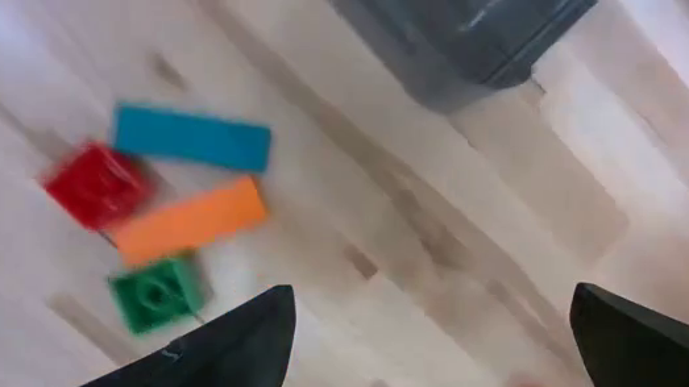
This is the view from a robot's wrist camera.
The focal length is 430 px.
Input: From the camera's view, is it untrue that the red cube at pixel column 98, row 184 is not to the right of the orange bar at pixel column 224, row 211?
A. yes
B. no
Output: B
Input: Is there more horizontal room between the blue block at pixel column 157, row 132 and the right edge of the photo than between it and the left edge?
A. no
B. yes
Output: B
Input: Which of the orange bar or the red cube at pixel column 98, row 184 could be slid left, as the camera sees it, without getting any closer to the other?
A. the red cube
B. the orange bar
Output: A
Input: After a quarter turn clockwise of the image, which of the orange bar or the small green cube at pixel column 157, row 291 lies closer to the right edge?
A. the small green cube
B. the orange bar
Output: B
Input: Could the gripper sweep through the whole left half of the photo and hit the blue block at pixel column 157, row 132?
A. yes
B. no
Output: A
